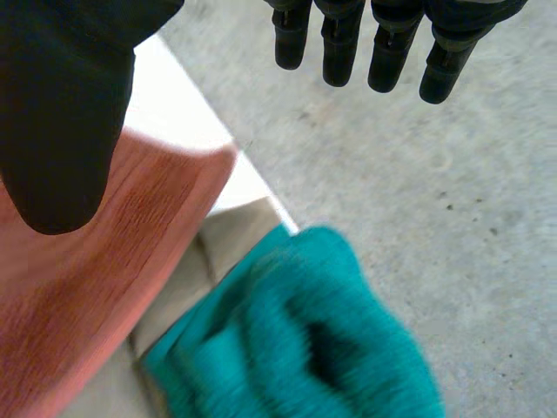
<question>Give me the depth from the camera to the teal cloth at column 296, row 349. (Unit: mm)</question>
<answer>106 millimetres</answer>
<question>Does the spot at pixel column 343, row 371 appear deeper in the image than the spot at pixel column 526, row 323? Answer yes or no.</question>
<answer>No</answer>
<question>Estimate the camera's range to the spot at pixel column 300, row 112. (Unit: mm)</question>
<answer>496 millimetres</answer>
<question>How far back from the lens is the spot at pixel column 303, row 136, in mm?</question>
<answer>505 millimetres</answer>
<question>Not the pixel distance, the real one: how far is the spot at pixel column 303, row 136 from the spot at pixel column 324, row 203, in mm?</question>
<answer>107 millimetres</answer>
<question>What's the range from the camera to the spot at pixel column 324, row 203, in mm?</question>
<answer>531 millimetres</answer>
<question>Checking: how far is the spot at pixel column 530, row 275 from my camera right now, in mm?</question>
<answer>515 millimetres</answer>
